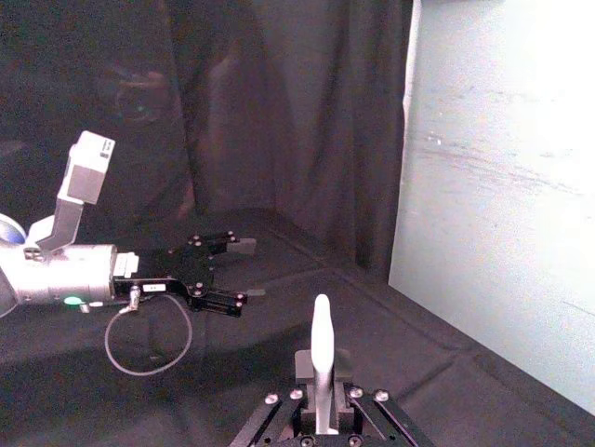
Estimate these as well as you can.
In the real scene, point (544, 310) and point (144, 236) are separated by 80.1 centimetres, point to point.
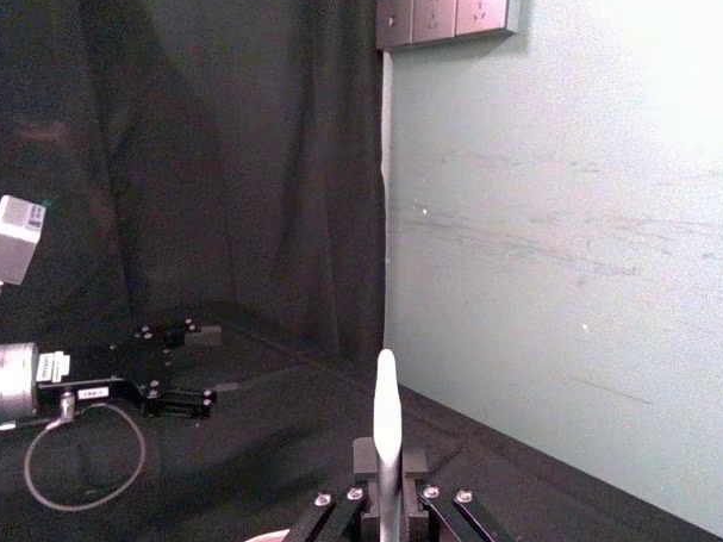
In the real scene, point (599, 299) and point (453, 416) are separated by 33.2 centimetres, point to point.
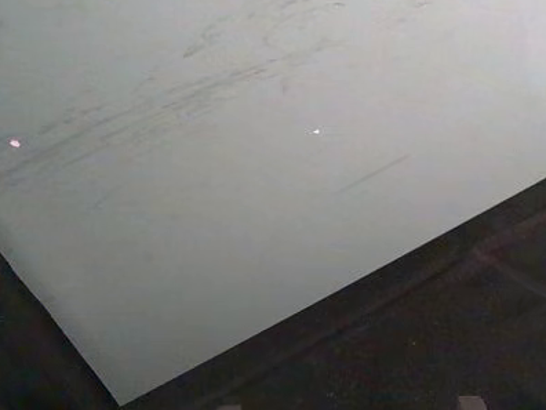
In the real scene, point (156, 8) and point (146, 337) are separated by 41.6 centimetres, point to point.
